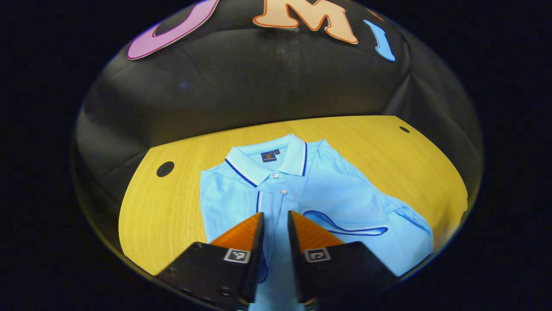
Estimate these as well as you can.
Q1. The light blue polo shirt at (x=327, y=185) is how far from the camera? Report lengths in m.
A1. about 0.191 m

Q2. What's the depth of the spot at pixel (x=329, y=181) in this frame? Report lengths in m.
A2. about 0.196 m

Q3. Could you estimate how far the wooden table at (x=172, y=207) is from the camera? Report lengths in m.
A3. about 0.163 m

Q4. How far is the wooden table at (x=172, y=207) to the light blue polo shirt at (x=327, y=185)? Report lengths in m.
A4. about 0.248 m

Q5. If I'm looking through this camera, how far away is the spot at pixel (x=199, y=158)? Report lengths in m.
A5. about 0.258 m

